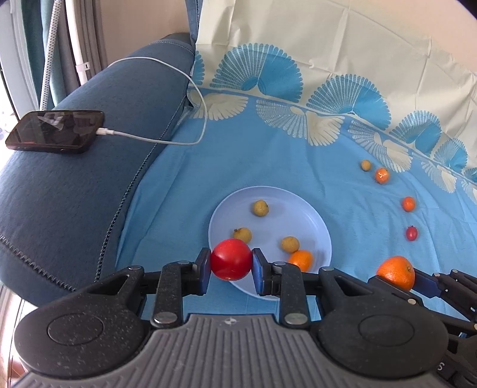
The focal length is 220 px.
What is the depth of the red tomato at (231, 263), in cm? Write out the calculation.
Physical size ≈ 2.7 cm
Opposite edges: (231, 238), (231, 280)
Size in the image = 280 - 238 = 42 px
Distance from the camera = focal length × physical size / size in the image = 220 × 2.7 / 42 = 14.1 cm
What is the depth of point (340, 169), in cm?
47.4
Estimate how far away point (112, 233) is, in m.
0.29
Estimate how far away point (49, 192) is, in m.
0.18
